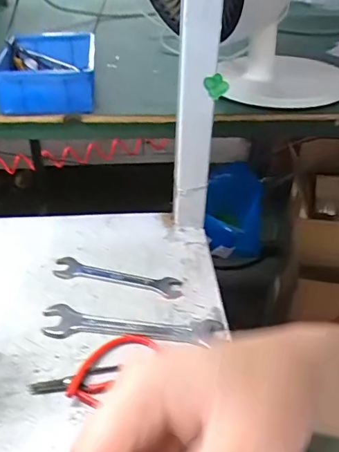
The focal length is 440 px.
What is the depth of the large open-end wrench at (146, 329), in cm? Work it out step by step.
Edges: (42, 315), (222, 323)
True span parallel to the image plane ~ 19.4 cm
Span in pixels = sqrt((222 - 42)**2 + (323 - 315)**2) = 180 px
Distance = focal length * true span / span in pixels = 440 * 19.4 / 180 = 47.4 cm
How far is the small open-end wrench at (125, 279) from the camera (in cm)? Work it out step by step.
Edges: (53, 270), (182, 294)
True span parallel to the image plane ~ 16.0 cm
Span in pixels = sqrt((182 - 53)**2 + (294 - 270)**2) = 131 px
Distance = focal length * true span / span in pixels = 440 * 16.0 / 131 = 53.7 cm
